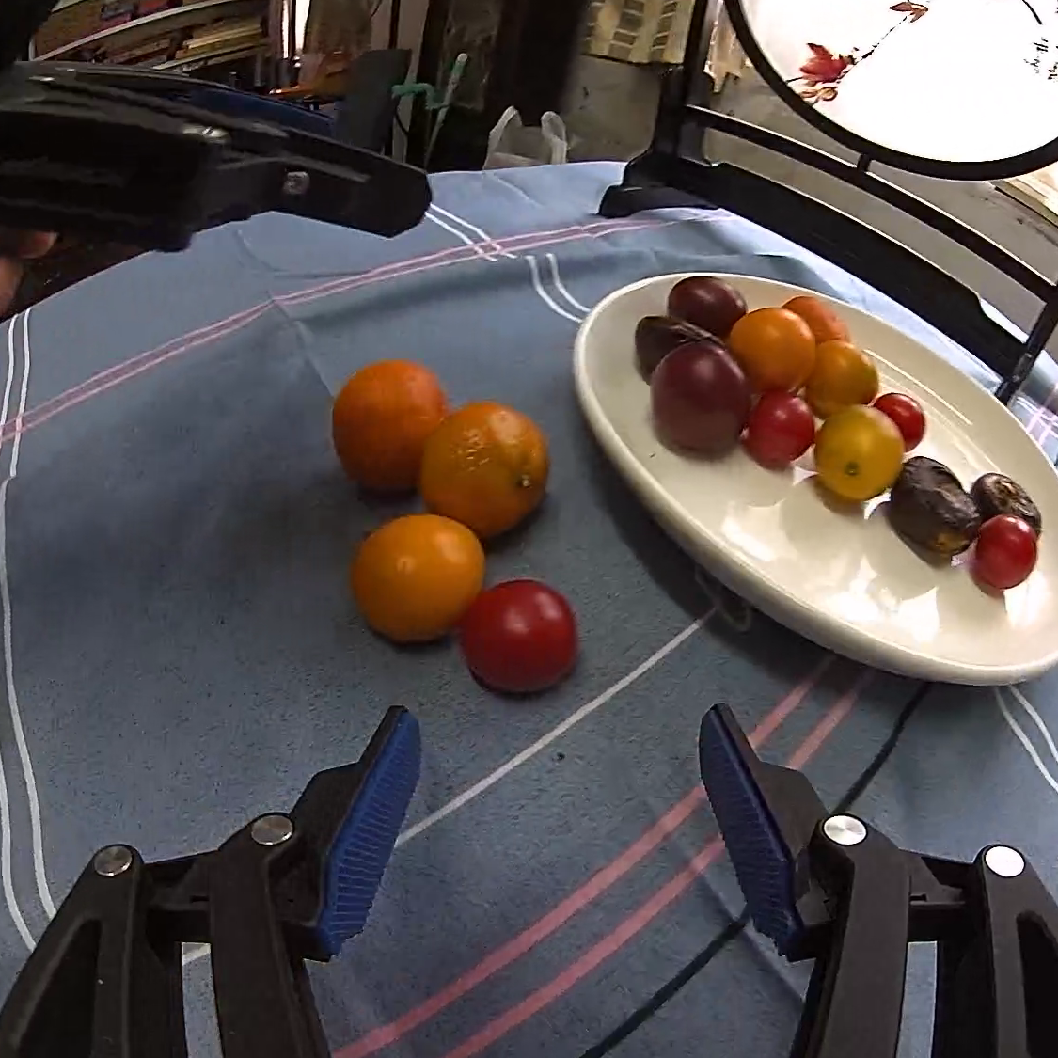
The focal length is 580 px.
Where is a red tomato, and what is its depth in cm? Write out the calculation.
Pixel: (520, 644)
Edge pixels: (461, 646), (575, 627)
Apparent size = √((575 - 461)² + (646 - 627)²) = 116 px
Physical size ≈ 3.1 cm
Depth = focal length · physical size / apparent size = 580 · 3.1 / 116 = 15.5 cm
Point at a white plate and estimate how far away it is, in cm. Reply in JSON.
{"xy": [829, 572], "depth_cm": 19.2}
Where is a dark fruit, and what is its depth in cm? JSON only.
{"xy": [702, 398], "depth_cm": 19.9}
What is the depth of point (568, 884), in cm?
12.8
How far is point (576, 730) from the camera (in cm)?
15.3
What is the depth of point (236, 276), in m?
0.29
